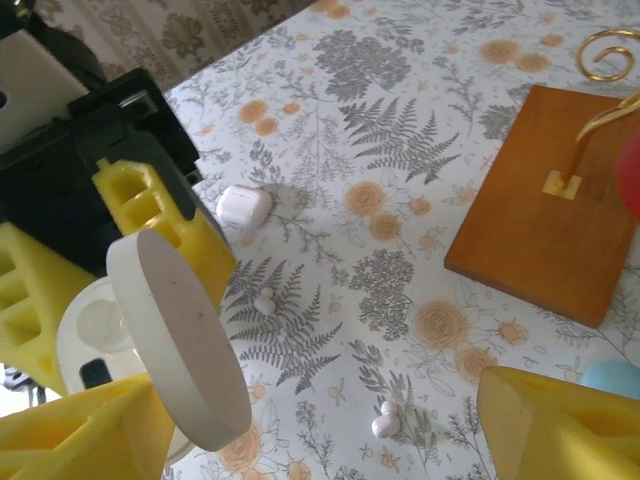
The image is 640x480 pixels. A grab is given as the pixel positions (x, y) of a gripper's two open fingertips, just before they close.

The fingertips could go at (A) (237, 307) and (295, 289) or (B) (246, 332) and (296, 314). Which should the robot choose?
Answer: A

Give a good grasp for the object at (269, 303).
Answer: [[247, 310], [286, 296]]

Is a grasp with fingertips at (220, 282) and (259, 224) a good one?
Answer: No

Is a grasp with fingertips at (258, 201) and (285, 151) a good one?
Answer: No

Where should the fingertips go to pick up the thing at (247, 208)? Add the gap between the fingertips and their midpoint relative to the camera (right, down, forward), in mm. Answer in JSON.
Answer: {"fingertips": [[231, 235], [259, 186]], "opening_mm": 65, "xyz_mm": [-85, -32, 431]}

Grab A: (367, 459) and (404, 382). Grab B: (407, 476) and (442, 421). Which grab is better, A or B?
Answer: A

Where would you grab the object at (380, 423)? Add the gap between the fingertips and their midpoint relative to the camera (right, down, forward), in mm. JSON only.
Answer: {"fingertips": [[366, 408], [412, 435]], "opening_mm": 39, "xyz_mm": [50, 139, 297]}

